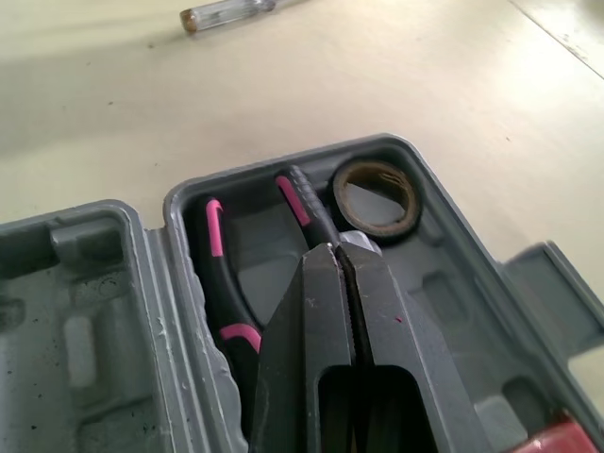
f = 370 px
Distance from camera: which is greater, the surface at (189, 421) or the surface at (228, 257)? surface at (228, 257)
Is the surface at (444, 61) farther from the camera than the surface at (188, 234), or is it the other way around? surface at (444, 61)
The surface at (537, 211) or the surface at (128, 41): which one is nearer the camera? surface at (537, 211)
What's the camera depth reading for the surface at (50, 108), in cm? Leave out the unit. 20.4
distance from the surface at (189, 421) to the surface at (537, 211), in cm? Leave out the unit. 18.8
